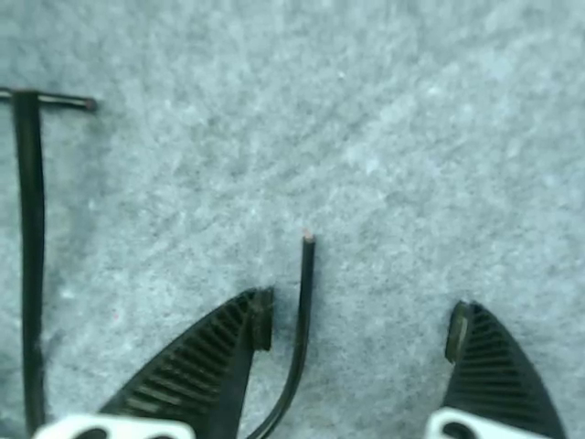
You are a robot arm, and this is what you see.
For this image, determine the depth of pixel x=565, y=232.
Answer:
10.2 centimetres
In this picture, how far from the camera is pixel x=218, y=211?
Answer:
10.8 centimetres
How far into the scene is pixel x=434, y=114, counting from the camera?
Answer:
9.6 centimetres
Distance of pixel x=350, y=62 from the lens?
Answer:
9.4 centimetres
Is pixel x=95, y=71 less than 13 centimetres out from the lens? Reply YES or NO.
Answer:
YES
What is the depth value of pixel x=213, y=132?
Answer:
10.2 centimetres
